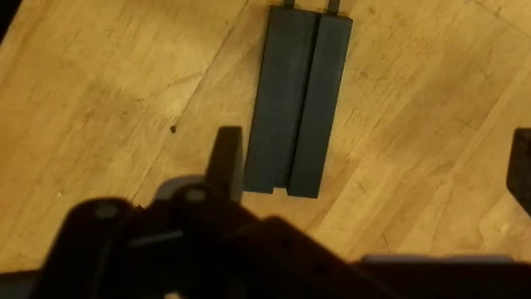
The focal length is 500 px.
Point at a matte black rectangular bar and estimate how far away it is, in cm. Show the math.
Position in the image: (292, 26)
Edge pixels: (260, 191), (295, 9)
Size in pixels = sqrt((295 - 260)^2 + (191 - 9)^2) = 185 px
Real size ≈ 15.5 cm
Depth = focal length * real size / size in pixels = 500 * 15.5 / 185 = 41.9 cm
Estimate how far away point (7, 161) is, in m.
0.398
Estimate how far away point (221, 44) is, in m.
0.396
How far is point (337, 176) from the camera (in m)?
0.433
